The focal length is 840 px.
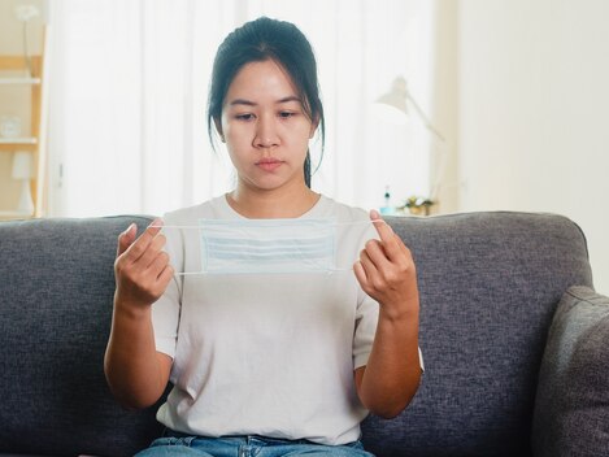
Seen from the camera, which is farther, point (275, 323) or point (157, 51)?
point (157, 51)

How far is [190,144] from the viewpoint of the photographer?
470 cm

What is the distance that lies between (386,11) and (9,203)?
8.05ft

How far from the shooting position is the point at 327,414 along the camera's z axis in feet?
3.85

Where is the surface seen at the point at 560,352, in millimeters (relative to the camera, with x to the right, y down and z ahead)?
(370, 179, 1228)

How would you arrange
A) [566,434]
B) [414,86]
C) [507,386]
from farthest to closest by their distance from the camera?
[414,86] > [507,386] > [566,434]

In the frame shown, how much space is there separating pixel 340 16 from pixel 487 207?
1559 millimetres

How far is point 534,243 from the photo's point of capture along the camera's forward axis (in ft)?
4.67

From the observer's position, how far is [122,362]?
113 cm

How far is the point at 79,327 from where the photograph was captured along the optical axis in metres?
1.38

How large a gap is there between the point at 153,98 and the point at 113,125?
10.9 inches

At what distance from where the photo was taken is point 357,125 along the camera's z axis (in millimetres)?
4636

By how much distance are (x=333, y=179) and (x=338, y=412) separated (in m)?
3.49

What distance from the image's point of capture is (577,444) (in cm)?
111

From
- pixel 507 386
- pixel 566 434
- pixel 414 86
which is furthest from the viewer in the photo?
pixel 414 86

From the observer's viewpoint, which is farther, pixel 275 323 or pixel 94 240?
pixel 94 240

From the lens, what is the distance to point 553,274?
140 centimetres

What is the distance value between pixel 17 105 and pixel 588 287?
4233mm

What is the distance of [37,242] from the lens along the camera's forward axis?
4.76 ft

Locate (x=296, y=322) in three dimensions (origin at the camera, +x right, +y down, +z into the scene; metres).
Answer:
(-0.01, 0.14, 1.21)

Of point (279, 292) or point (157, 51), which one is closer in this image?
point (279, 292)

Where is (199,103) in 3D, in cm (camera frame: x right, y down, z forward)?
(-60, -71, 474)

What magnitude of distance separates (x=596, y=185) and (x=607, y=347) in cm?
130
